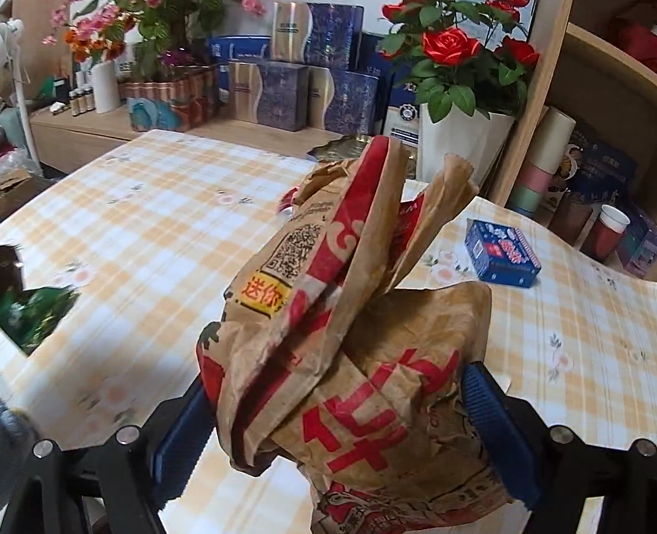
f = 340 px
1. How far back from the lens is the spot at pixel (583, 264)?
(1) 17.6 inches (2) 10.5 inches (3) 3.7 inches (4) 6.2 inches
1
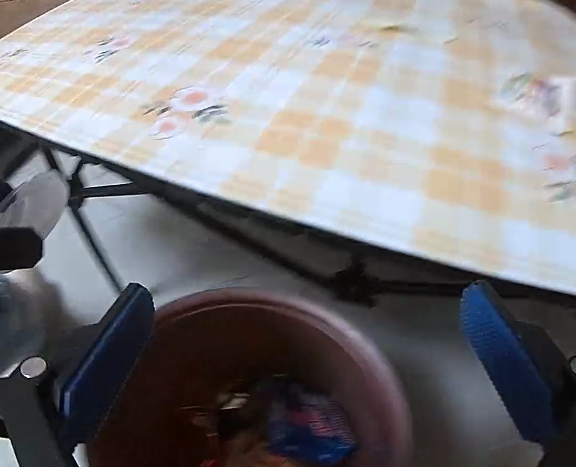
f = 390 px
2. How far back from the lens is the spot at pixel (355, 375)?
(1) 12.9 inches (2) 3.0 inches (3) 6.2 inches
1
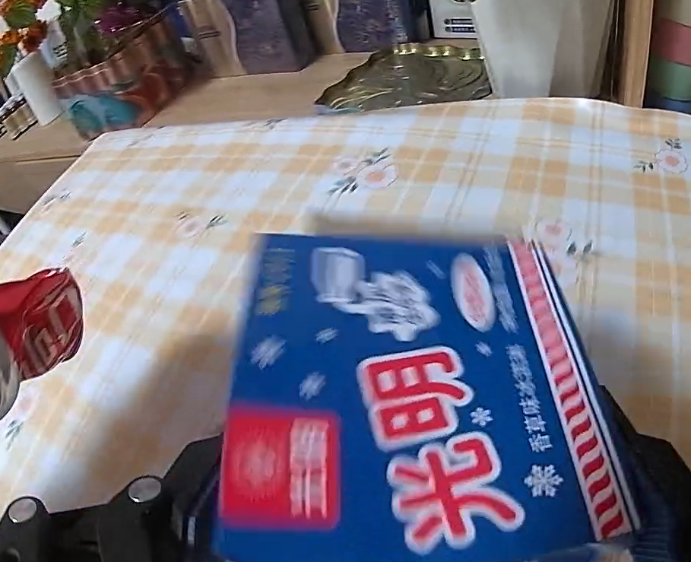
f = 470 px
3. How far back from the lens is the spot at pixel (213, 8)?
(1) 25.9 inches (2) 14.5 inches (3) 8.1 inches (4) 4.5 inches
1
